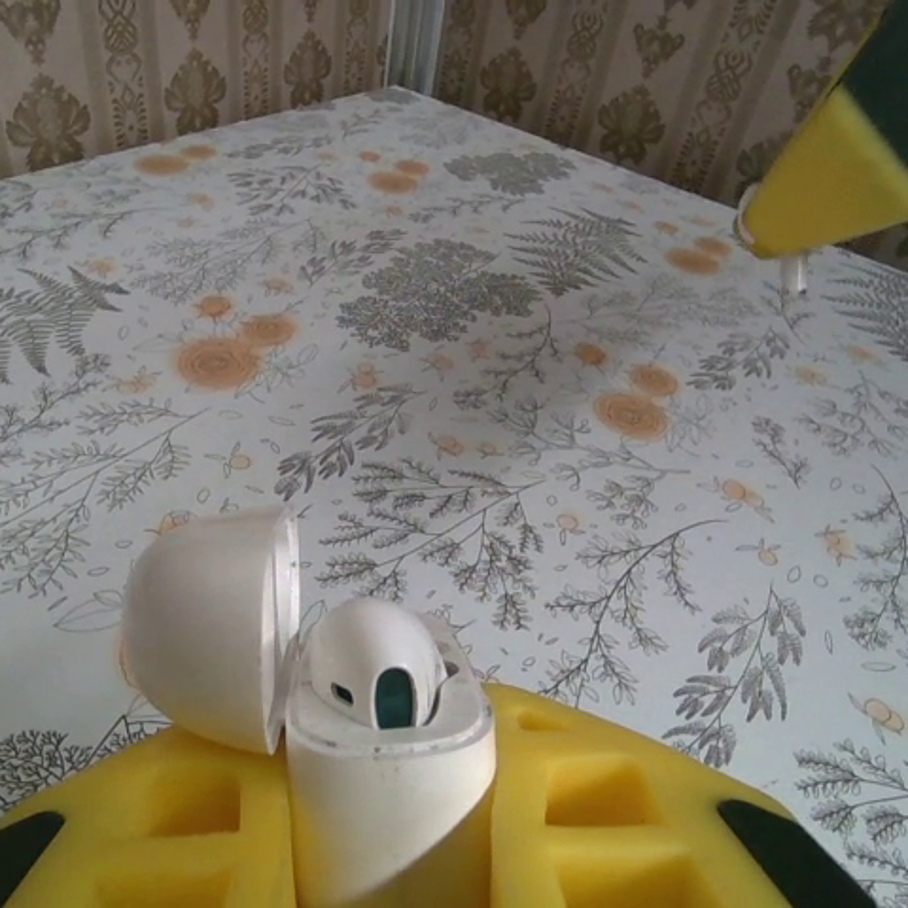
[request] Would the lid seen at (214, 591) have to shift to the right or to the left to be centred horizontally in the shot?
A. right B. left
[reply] A.
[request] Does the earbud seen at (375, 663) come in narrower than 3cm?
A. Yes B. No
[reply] A.
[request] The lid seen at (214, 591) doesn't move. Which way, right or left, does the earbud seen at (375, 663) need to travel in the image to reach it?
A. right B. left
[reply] B.
